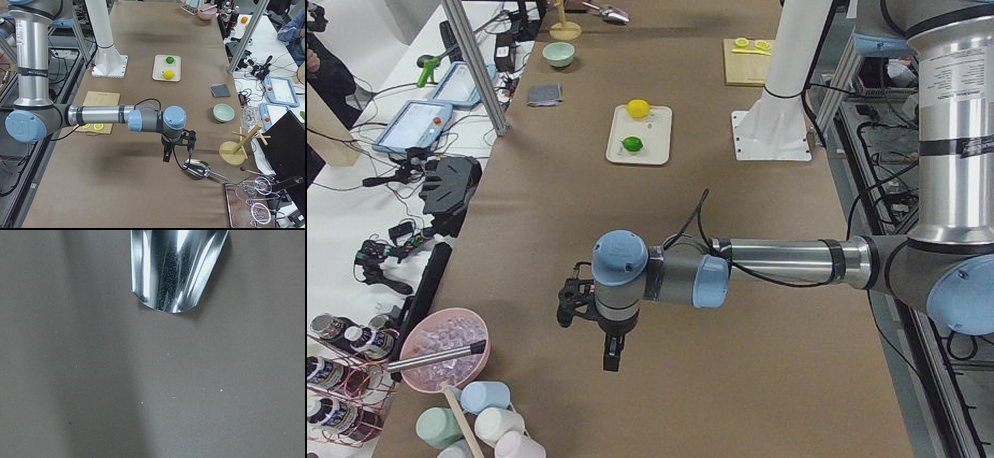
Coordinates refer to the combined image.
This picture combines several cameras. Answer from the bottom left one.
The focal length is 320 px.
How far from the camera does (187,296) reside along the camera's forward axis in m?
0.33

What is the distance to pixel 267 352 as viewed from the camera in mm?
337

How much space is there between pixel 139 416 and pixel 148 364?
0.191ft

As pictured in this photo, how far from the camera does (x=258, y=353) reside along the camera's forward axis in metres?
0.34

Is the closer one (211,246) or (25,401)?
(211,246)

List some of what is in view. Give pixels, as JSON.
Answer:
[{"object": "metal scoop", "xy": [180, 240]}]

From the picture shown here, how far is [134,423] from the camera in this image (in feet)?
1.16

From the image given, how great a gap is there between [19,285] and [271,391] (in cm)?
29.9

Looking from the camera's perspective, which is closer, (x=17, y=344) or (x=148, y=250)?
(x=148, y=250)

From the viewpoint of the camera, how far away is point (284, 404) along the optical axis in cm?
33.9

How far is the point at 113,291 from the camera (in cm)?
34.6

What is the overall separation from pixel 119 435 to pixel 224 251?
0.755ft

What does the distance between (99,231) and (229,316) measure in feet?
0.56

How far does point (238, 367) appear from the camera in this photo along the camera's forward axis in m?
0.34

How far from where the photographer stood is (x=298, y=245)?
1.077 ft

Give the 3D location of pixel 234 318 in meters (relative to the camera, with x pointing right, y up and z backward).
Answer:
(0.088, 0.027, -0.338)

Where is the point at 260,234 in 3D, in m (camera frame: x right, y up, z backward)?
(0.115, 0.117, -0.331)

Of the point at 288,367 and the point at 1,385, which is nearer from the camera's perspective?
the point at 288,367
